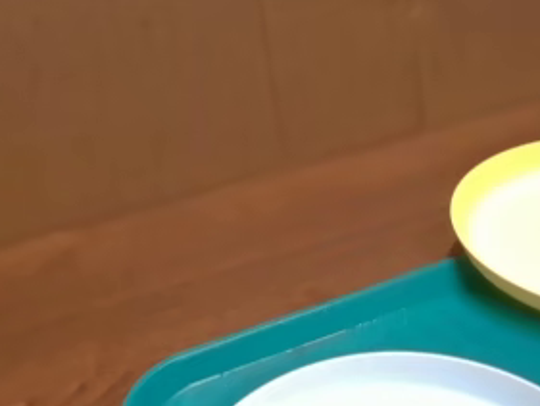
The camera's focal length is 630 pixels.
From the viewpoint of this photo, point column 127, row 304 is 18.2 inches away.
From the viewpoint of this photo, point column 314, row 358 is 14.4 inches away.
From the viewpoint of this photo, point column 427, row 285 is 15.9 inches away.
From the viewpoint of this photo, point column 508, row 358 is 13.6 inches away.
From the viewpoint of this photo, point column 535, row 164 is 18.5 inches away.
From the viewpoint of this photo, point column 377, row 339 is 14.8 inches away.
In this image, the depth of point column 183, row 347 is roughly 15.9 inches.
